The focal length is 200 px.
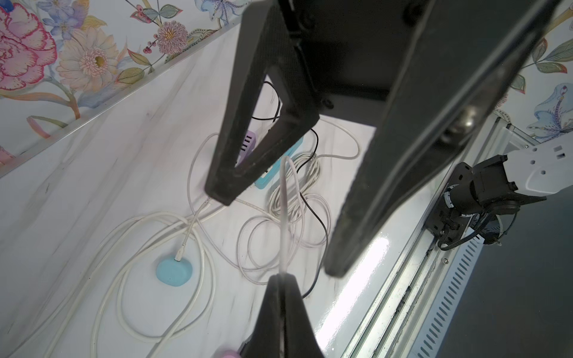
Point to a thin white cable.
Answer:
(283, 217)

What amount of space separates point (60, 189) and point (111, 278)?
0.701 ft

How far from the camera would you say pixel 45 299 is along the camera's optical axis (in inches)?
13.57

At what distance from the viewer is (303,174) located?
45.6cm

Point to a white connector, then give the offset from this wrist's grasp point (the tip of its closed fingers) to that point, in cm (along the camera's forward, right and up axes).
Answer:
(179, 256), offset (26.7, -18.8, -8.9)

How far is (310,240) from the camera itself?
1.340ft

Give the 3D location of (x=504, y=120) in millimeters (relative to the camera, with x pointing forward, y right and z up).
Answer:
(549, 606, 139)

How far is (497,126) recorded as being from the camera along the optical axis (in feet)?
1.79

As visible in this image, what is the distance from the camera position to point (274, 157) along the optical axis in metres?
0.11

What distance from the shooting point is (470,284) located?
0.40 m

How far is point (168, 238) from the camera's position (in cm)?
38.8

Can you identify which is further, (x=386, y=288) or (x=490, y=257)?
(x=490, y=257)

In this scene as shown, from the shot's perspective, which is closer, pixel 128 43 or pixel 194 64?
pixel 128 43

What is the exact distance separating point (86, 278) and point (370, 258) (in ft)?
1.74

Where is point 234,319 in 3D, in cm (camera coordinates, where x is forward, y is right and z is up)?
(35.3, -8.7, -23.9)

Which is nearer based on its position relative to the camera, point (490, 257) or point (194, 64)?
point (490, 257)

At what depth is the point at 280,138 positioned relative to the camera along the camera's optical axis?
11.4cm

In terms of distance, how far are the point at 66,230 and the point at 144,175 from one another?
6.25 inches

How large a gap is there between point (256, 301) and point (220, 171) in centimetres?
35.2
